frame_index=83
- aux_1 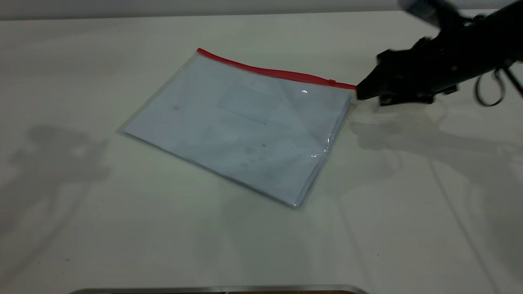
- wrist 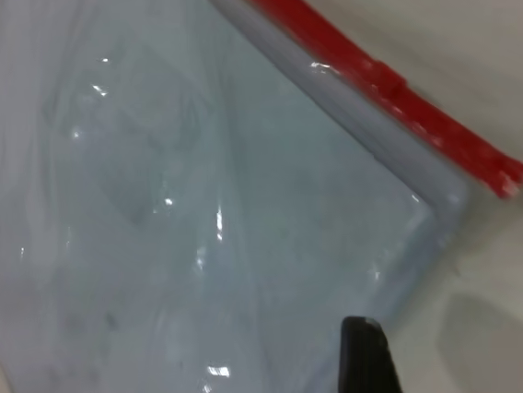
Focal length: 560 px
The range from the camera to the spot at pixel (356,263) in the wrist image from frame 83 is 0.194 m.
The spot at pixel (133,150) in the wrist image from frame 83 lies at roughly 0.257 m from the camera.
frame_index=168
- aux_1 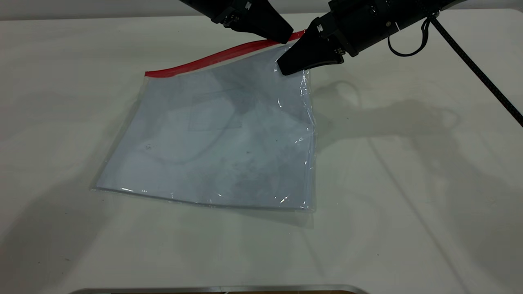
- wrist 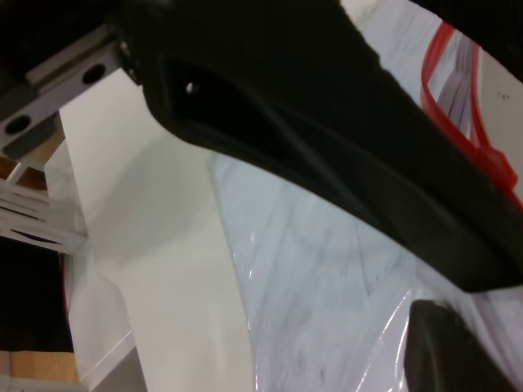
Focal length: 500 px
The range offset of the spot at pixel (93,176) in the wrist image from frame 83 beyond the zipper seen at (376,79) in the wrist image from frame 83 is 0.079 m.
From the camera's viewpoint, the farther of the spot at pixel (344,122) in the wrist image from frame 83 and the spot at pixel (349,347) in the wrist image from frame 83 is the spot at pixel (344,122) in the wrist image from frame 83.
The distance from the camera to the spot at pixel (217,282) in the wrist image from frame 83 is 0.223 m.
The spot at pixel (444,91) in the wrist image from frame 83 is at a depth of 0.186 m.
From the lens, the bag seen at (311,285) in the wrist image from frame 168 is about 0.301 m away.
